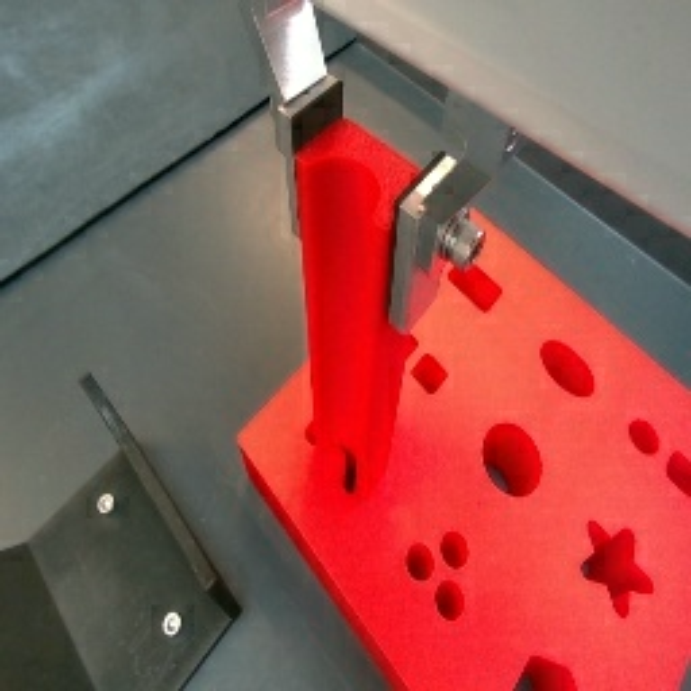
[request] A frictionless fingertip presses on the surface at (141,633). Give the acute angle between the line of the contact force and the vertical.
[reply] 1°.
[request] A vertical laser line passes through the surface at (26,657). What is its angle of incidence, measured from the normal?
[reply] 52°.
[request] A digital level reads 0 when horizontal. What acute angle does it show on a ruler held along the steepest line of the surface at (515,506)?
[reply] 1°.
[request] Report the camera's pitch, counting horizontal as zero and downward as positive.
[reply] 57°.
